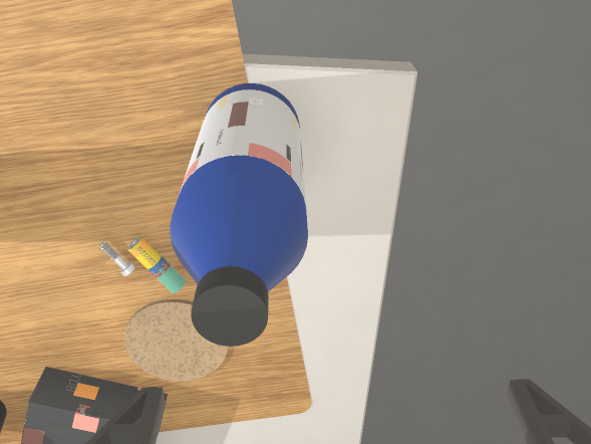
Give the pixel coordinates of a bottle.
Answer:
(241, 211)

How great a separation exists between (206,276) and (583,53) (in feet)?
3.289

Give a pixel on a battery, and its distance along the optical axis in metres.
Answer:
(157, 264), 0.447 metres

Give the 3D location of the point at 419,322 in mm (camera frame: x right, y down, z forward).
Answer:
(276, 223, 1304)

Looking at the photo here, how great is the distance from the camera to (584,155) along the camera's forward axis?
1116 mm

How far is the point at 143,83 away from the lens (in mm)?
393

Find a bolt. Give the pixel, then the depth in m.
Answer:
(117, 259), 0.450 m

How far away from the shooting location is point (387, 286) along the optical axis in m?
1.254

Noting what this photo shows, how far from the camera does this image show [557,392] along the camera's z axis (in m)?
1.416

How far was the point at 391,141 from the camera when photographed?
41.7 cm

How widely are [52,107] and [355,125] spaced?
0.674 feet

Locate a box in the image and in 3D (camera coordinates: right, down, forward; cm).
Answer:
[69, 420], at (-18.5, 16.2, 48.4)

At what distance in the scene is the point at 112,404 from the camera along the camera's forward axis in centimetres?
49.9

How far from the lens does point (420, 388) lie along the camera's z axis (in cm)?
140.0

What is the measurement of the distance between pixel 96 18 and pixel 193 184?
166mm

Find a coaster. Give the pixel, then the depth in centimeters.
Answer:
(171, 343), 49.6 centimeters

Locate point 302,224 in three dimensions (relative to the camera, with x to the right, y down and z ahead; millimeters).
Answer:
(3, 1, 279)

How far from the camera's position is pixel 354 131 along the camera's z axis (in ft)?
1.354
